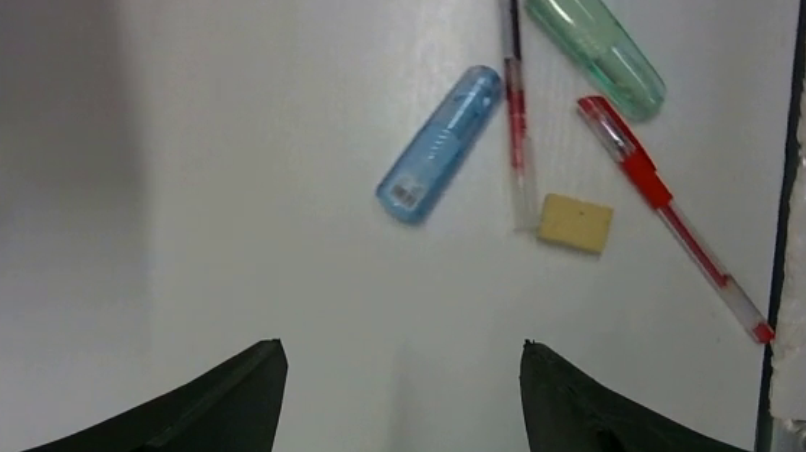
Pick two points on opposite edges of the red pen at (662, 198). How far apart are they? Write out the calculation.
True span ~ 14.9 cm
Endpoints: (585, 97), (770, 339)
Span in the image = sqrt((770 - 585)**2 + (339 - 97)**2) = 305 px
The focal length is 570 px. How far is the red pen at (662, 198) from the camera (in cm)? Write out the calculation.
Depth = focal length * true span / span in the image = 570 * 14.9 / 305 = 27.8 cm
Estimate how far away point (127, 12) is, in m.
0.303
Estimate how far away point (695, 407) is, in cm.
28.5
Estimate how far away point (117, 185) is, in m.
0.311
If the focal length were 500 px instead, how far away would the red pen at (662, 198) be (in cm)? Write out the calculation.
Depth = focal length * true span / span in the image = 500 * 14.9 / 305 = 24.4 cm
